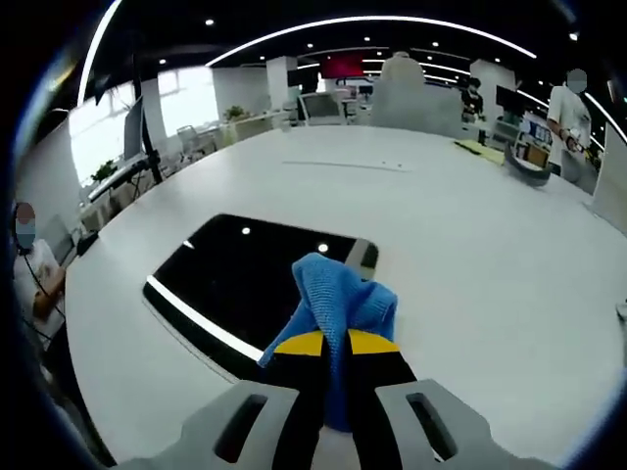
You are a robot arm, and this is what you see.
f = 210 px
Based on this photo, what's the distance between point (246, 102) and point (340, 186), in metres?

About 6.281 meters

Based on this photo, what's the distance between point (466, 106) and point (170, 199), in metres?

About 4.184 meters

Based on this photo, what's the distance between point (437, 329) and point (274, 223), in metres?

About 0.200 meters

